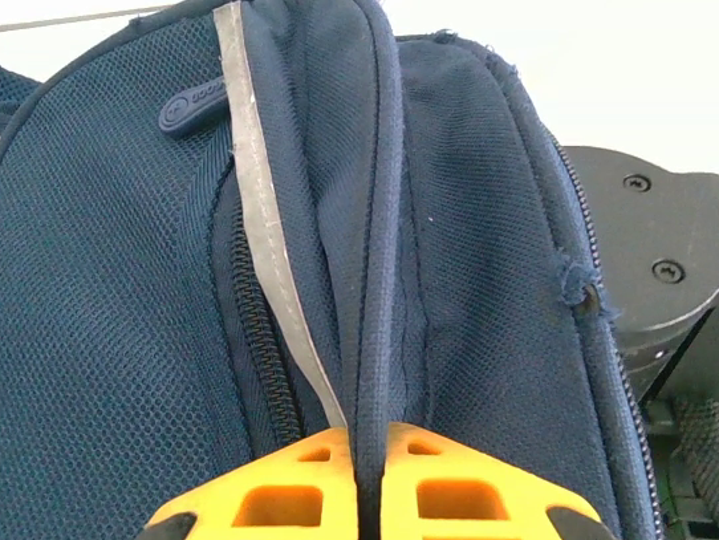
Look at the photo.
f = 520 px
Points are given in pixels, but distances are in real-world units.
how far is it the point at (362, 329) to the point at (549, 96)
Tell me briefly. Answer: roughly 68.4cm
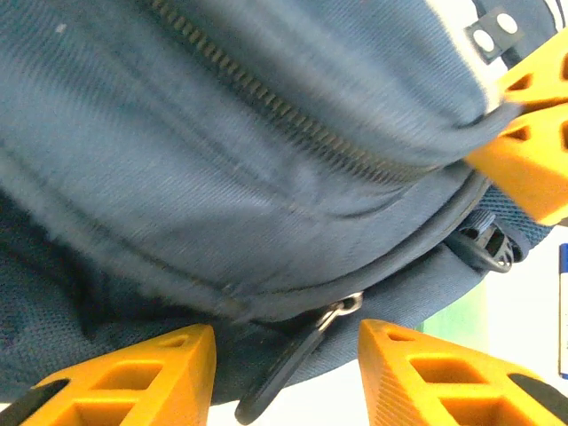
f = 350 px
how far is it the point at (198, 183) to the point at (556, 335)
Tell me briefly. Answer: roughly 40.7cm
